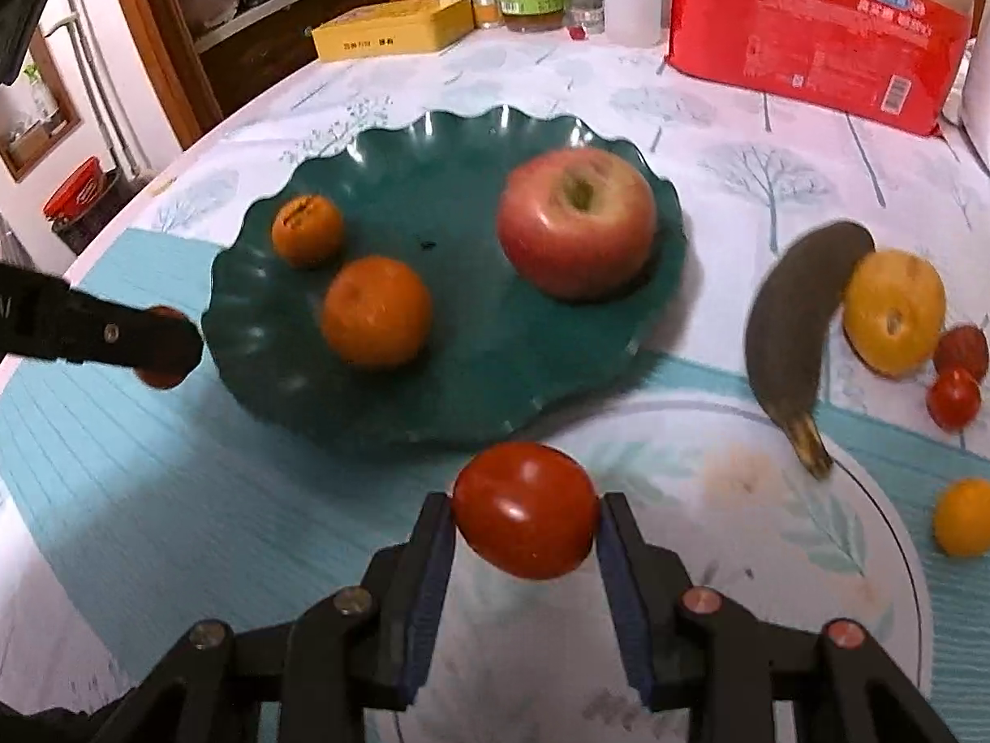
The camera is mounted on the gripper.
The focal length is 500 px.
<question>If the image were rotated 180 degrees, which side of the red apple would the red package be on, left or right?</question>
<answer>left</answer>
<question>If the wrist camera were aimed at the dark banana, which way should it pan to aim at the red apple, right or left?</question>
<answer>left</answer>
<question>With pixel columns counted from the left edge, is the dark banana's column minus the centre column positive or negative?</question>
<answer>positive</answer>
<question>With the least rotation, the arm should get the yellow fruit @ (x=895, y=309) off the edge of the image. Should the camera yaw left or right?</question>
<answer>left</answer>
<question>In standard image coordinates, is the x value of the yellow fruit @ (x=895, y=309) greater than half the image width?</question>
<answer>yes</answer>
